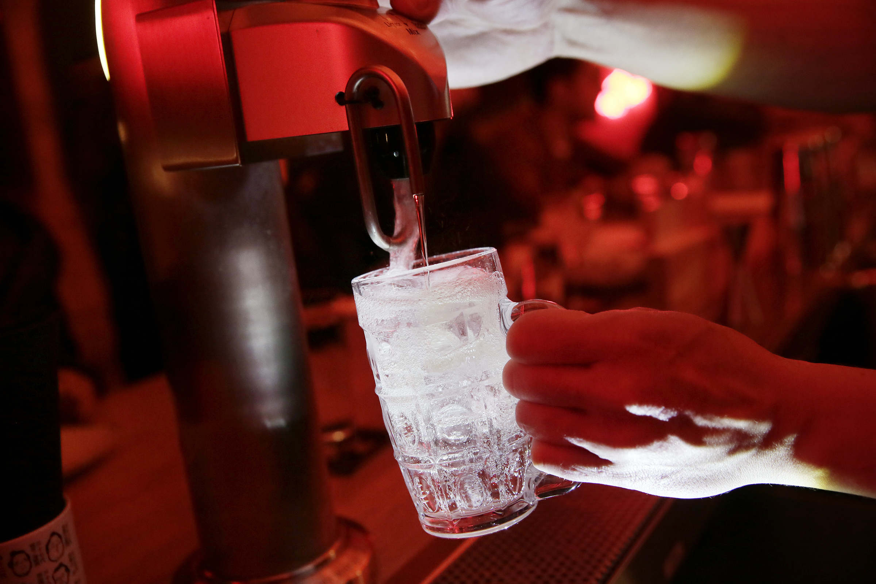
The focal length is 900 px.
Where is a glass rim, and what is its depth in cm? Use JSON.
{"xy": [424, 268], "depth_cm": 45.5}
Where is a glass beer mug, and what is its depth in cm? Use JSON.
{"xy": [452, 392], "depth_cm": 46.7}
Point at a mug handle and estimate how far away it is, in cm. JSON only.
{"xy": [508, 319], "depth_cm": 46.7}
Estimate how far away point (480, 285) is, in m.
0.467
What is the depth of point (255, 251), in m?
0.516
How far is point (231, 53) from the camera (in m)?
0.438
